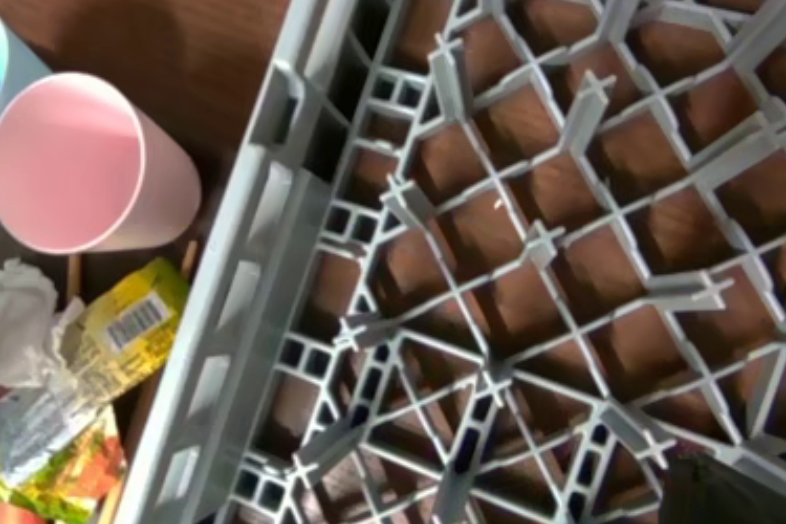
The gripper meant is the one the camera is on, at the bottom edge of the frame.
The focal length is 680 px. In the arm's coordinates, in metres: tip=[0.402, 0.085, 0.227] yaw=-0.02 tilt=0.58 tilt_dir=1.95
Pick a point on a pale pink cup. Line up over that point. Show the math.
Pale pink cup: at (93, 179)
Going straight down, the gripper lands at: (440, 388)
Offset right in the image ≈ -0.160 m
Offset up in the image ≈ 0.098 m
Image right, in the arm's axes = (cos(yaw), sin(yaw)) = (cos(-0.02), sin(-0.02)) = (1.000, -0.020)
Image up, in the arm's axes = (-sin(yaw), cos(yaw)) = (0.020, 1.000)
Move = offset right × image right + offset up × image up = -0.160 × (1.000, -0.020) + 0.098 × (0.020, 1.000) = (-0.158, 0.101) m
Goal = tip + move = (0.402, 0.085) + (-0.158, 0.101) = (0.244, 0.186) m
Distance to move = √((-0.158)² + 0.101²) = 0.188 m
Lined up already (within 0.02 m)? 0.188 ≥ 0.02, so no
